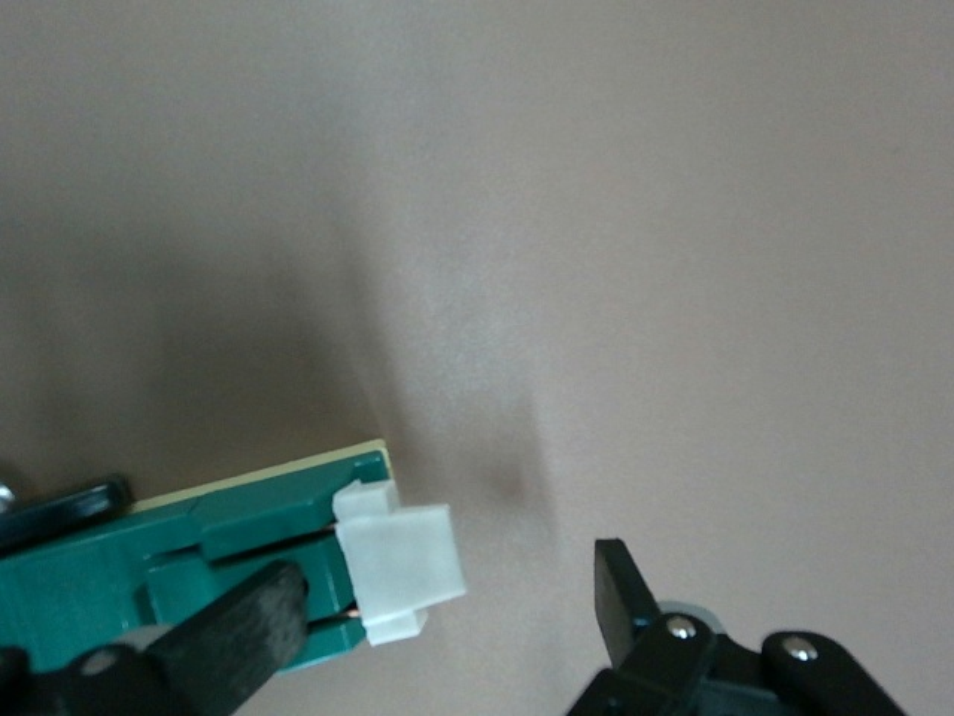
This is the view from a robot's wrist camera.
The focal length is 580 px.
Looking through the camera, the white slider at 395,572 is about 140 mm away.
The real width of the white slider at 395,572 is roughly 26 mm.
